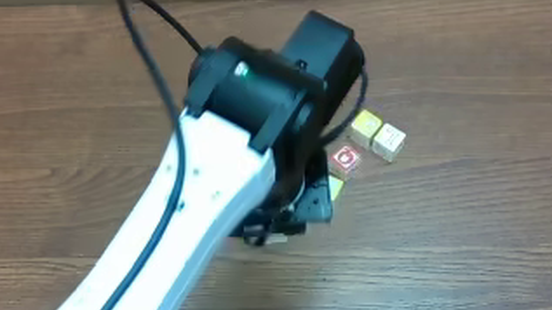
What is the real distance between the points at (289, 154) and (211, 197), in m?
0.081
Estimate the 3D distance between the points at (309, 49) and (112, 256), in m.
0.219
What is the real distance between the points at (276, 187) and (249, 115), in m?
0.116
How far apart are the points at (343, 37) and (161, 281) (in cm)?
23.6
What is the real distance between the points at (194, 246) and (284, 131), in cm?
9.3
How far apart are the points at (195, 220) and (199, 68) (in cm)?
11.2
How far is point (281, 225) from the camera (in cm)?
67.4
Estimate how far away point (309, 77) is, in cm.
50.4
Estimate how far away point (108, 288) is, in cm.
46.4
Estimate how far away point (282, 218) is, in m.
0.669
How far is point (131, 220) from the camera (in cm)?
47.9
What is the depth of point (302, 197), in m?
0.673
